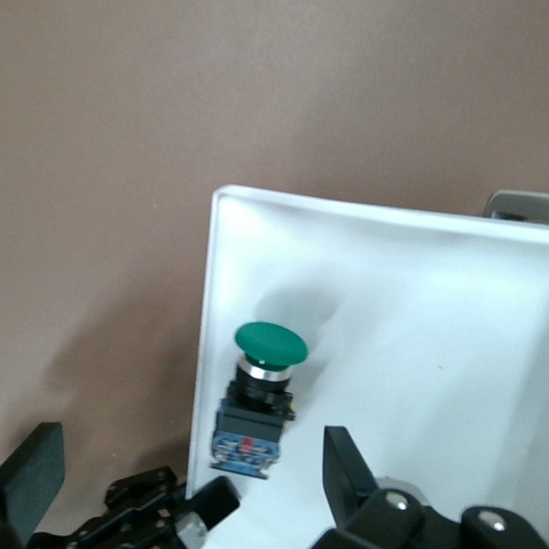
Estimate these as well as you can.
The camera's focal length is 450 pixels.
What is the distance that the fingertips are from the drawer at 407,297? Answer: Something like 14.1 centimetres.
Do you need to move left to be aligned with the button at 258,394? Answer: no
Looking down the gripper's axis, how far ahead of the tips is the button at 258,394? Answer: Estimated 7.7 centimetres.
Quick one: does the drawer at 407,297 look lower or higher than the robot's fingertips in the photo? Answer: In the photo, the drawer at 407,297 appears higher than the robot's fingertips.
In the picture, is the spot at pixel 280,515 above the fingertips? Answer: No.
